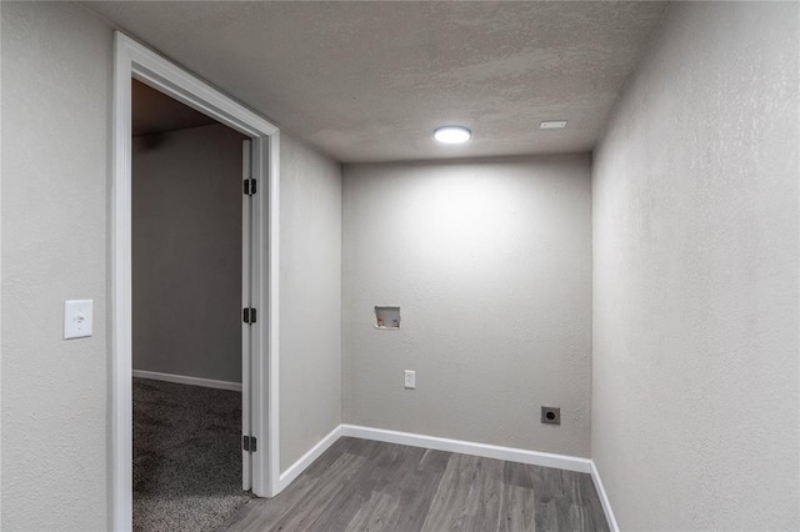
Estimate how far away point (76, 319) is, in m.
1.294
